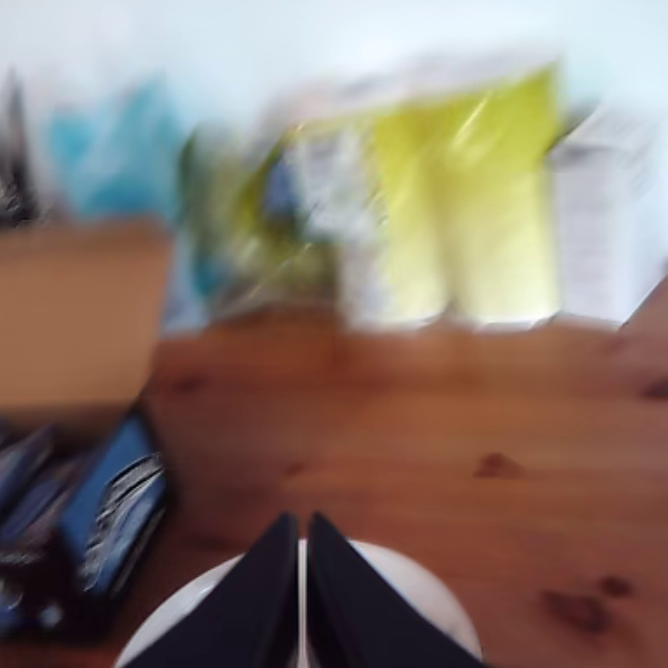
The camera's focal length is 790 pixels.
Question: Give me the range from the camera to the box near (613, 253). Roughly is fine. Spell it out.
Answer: sixty-one centimetres

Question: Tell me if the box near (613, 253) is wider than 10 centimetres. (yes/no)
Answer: no

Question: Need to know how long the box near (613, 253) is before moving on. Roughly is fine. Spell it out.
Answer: seventeen centimetres

